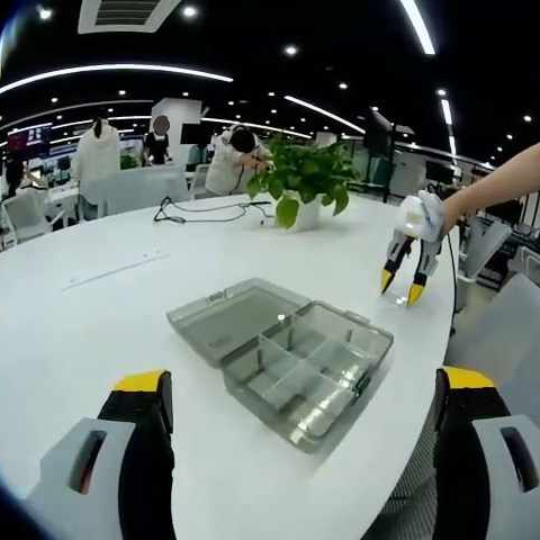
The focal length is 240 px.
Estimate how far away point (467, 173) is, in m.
4.270
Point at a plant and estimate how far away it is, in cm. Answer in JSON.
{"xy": [314, 171], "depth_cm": 64.8}
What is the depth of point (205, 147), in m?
3.389
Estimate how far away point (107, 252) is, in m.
0.464
